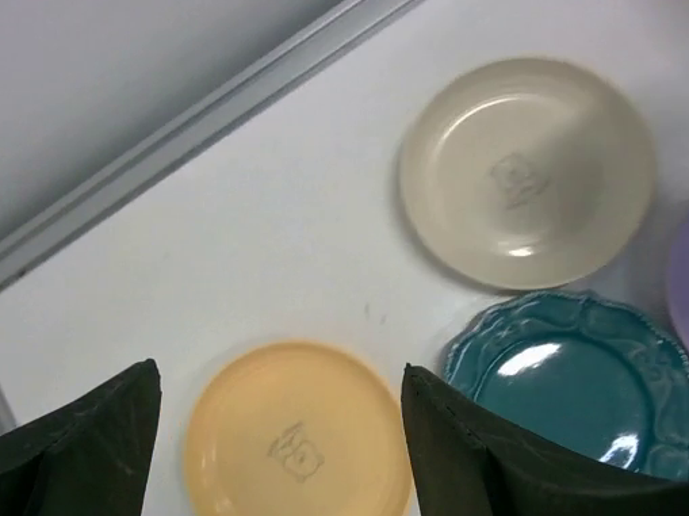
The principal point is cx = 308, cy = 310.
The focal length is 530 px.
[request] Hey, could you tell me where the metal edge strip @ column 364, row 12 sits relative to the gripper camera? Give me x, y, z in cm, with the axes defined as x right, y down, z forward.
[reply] 5.3, -28.1, 49.7
